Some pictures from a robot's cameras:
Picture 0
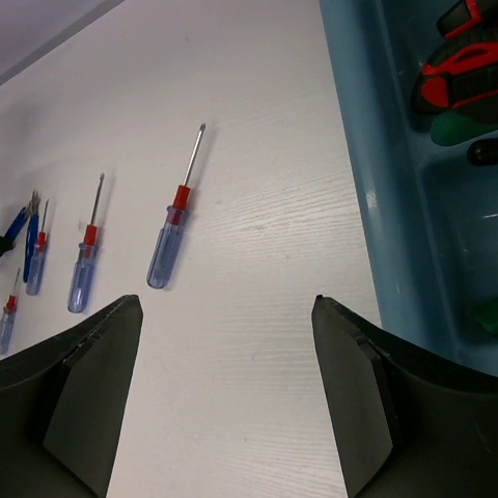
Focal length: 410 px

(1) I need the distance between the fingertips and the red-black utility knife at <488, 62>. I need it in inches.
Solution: Right now, the red-black utility knife at <488, 62> is 7.1 inches from the gripper tips.
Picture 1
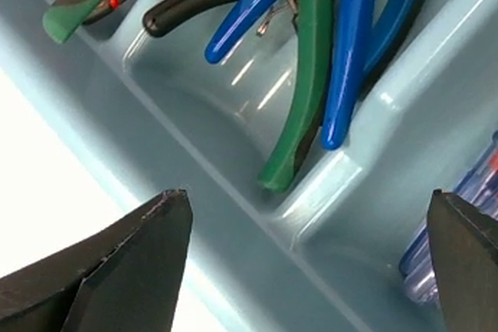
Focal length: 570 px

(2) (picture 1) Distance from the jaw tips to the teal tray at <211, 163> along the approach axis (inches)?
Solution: The teal tray at <211, 163> lies ahead of the gripper tips, along the gripper axis, by 2.9 inches.
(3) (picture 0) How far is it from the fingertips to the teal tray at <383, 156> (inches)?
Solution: Distance from the fingertips to the teal tray at <383, 156>: 4.7 inches.
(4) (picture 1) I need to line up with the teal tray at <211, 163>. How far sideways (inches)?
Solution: Measured sideways from the fingers, the position of the teal tray at <211, 163> is 1.7 inches to the left.
